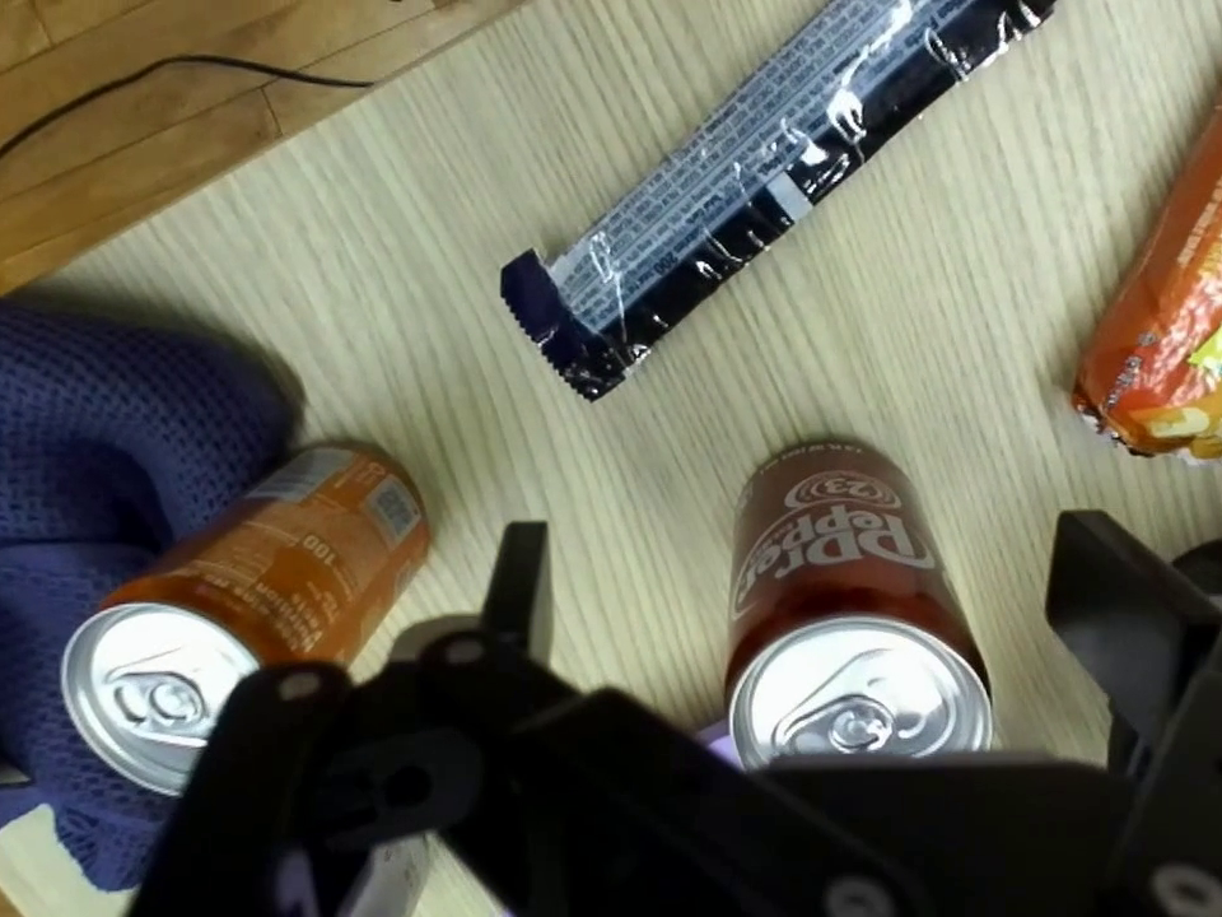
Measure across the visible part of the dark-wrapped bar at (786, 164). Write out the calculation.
Physical size ≈ 3.5 cm
Endpoints: (729, 97), (819, 202)
Size in the image = √((819 - 729)² + (202 - 97)²) = 138 px
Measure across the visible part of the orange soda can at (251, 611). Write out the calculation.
Physical size ≈ 11.1 cm
Endpoints: (84, 739), (414, 488)
Size in the image = √((414 - 84)² + (739 - 488)²) = 415 px
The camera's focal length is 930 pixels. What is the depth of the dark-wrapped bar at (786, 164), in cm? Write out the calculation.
Distance = focal length · physical size / size in the image = 930 · 3.5 / 138 = 23.6 cm
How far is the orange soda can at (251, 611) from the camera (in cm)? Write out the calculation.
Distance = focal length · physical size / size in the image = 930 · 11.1 / 415 = 24.9 cm
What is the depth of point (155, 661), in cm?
21.3
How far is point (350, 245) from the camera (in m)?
0.280
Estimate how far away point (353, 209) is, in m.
0.276
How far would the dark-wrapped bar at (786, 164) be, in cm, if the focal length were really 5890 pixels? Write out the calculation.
Distance = focal length · physical size / size in the image = 5890 · 3.5 / 138 = 149.4 cm
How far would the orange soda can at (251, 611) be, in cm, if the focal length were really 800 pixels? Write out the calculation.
Distance = focal length · physical size / size in the image = 800 · 11.1 / 415 = 21.4 cm
